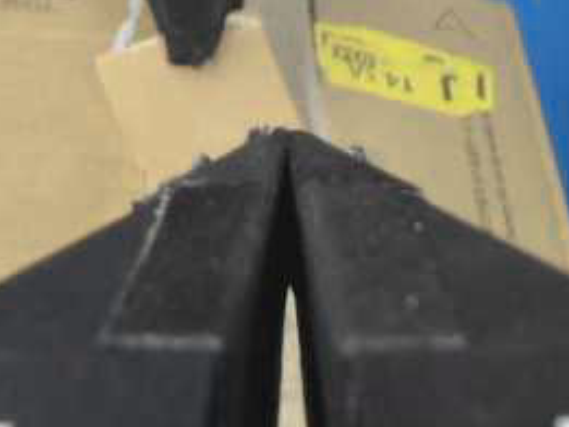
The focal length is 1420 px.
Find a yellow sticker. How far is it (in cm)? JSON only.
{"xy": [386, 66], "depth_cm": 45.7}
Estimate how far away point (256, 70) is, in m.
0.403
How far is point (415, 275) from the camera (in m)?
0.105
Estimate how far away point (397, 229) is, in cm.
12.0
